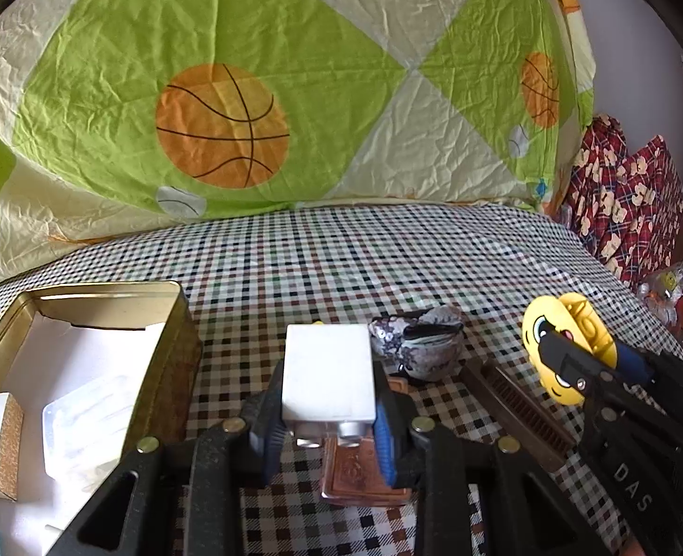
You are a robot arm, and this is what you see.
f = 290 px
Prompt: What's the camera depth reading for the spot at pixel (413, 338) in centimetres? Reply in plain English.
Response: Looks like 16.6 centimeters.

Prompt: depth check: the brown comb at (520, 404) vs the copper-coloured box at (360, 475), which is farther
Reply in plain English.
Response: That would be the brown comb.

Prompt: Which is at less depth: the grey patterned pouch at (417, 347) or the crumpled quilt at (289, 92)? Reply in plain English.
Response: The grey patterned pouch is nearer.

Prompt: Guess how far the white block at (327, 371) is from the lens. Measure in centimetres. Reply in plain English.
Response: 9.6 centimeters or so.

